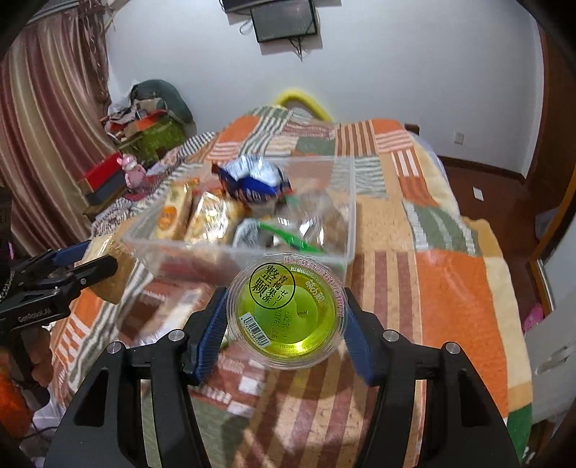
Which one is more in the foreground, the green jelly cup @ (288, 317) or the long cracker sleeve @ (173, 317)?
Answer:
the green jelly cup
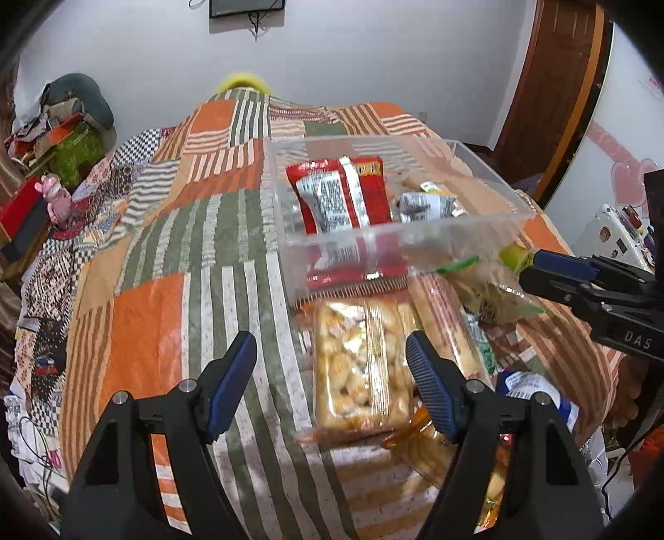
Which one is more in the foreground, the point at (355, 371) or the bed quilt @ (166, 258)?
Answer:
the point at (355, 371)
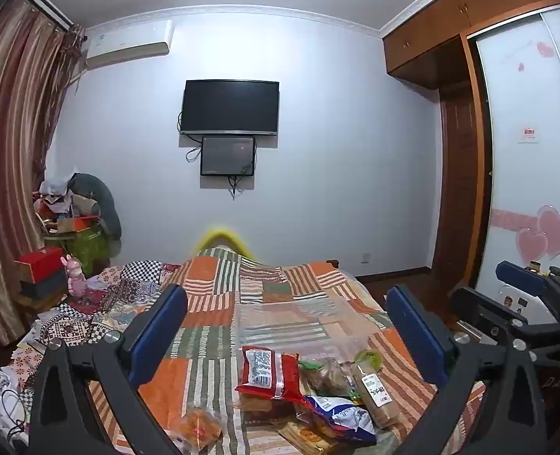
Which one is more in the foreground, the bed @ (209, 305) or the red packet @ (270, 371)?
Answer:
the red packet
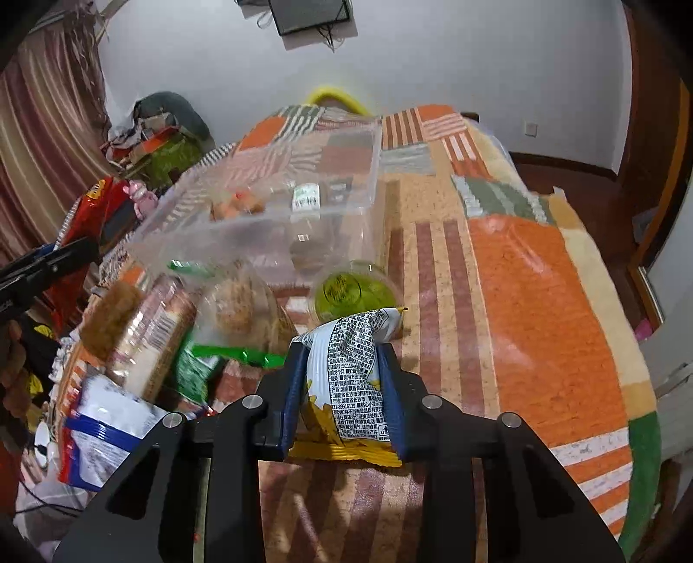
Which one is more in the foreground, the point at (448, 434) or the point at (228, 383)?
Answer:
the point at (448, 434)
